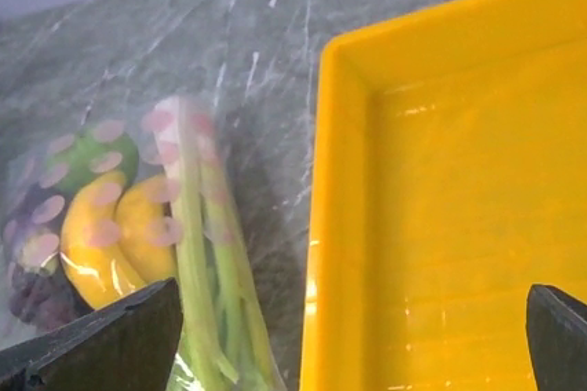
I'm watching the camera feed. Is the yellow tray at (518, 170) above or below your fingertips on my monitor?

above

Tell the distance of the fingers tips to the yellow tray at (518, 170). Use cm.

30.5

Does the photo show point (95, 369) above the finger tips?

no

